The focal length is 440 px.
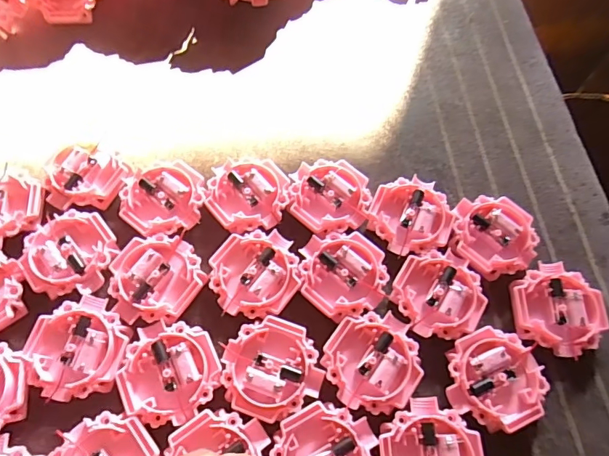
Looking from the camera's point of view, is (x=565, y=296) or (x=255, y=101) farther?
(x=255, y=101)

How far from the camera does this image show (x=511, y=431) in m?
0.233

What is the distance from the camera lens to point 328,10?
0.378 metres

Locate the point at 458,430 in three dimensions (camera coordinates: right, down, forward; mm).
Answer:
(81, 107, 232)

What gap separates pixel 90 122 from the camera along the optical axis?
0.319 meters

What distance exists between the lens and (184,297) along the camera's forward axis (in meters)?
0.257

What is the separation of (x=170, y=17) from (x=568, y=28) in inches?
35.41

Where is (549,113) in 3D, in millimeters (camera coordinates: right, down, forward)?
(189, -88, 342)

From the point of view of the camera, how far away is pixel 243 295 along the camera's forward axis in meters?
0.260

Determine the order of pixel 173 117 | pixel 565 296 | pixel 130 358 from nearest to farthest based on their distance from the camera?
1. pixel 130 358
2. pixel 565 296
3. pixel 173 117

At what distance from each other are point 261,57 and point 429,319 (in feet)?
0.778

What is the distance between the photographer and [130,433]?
0.742 feet

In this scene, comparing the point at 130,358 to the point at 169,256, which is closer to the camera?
the point at 130,358

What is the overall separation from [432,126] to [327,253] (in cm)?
13.6

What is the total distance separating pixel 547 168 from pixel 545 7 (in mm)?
768

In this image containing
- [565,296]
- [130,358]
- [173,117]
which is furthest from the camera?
[173,117]

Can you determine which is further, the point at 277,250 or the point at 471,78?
the point at 471,78

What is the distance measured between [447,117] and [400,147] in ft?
0.156

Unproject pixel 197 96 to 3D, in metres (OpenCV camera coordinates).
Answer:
(-0.081, -0.100, 0.336)

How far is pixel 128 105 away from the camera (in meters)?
0.329

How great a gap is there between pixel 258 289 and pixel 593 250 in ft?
0.727

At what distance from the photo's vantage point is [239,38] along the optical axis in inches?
14.22

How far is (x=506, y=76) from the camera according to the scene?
0.353 metres
